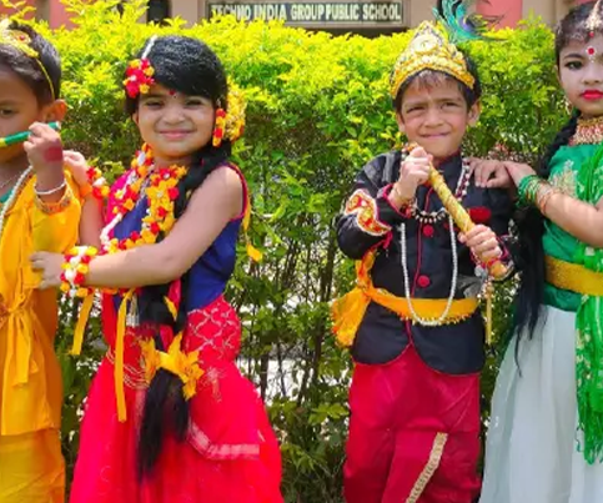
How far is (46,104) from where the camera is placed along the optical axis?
7.92 feet

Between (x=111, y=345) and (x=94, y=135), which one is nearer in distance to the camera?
(x=111, y=345)

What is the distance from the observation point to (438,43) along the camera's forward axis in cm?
252

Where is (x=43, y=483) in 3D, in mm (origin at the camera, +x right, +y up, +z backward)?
(-708, -636, -2407)

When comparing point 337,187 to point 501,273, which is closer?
point 501,273

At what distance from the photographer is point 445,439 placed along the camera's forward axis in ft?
8.33

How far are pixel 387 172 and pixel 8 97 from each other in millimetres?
1087

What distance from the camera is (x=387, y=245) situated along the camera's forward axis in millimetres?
2562

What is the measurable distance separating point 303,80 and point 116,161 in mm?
731

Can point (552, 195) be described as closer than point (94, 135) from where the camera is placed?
Yes

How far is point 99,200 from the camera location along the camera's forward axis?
8.08ft

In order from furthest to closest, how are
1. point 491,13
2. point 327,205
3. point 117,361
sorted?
point 491,13 → point 327,205 → point 117,361

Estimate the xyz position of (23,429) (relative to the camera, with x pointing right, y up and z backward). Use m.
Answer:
(-0.74, -0.47, -2.32)

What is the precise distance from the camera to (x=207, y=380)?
229cm

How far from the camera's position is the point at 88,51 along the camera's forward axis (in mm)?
3054

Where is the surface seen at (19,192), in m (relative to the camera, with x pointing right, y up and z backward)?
(-0.77, 0.16, -2.37)

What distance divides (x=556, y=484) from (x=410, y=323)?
0.63 meters

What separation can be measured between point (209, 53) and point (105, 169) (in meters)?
0.93

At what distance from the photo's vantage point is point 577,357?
2.44 m

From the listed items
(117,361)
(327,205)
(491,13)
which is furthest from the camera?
(491,13)

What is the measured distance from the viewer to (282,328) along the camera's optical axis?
3.21m

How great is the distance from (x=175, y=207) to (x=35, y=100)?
0.50 metres

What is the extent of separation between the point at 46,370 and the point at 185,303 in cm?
48
